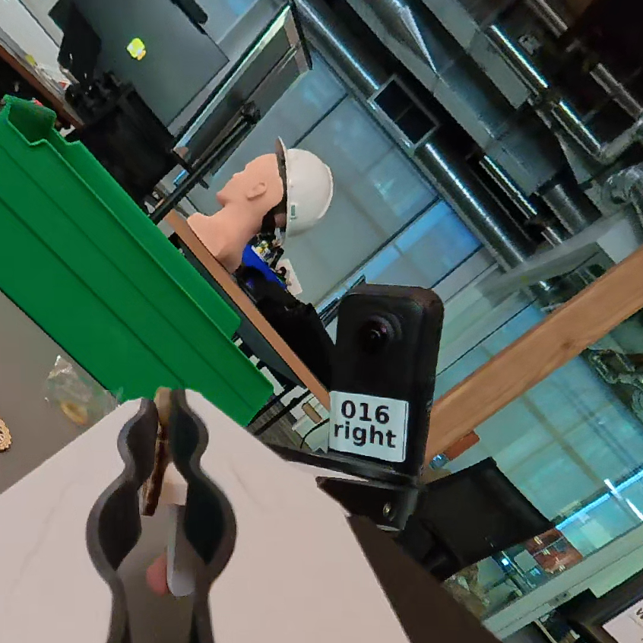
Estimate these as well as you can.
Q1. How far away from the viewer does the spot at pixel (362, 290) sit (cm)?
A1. 30.1 centimetres

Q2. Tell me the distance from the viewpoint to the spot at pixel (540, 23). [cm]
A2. 471.9 centimetres

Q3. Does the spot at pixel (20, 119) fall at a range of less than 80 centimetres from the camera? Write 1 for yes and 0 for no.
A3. 1

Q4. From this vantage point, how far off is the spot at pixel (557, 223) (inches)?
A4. 230.2 inches

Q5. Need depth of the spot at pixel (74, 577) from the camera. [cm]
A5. 7.2 centimetres

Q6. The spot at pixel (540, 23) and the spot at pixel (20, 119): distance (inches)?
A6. 187.1 inches

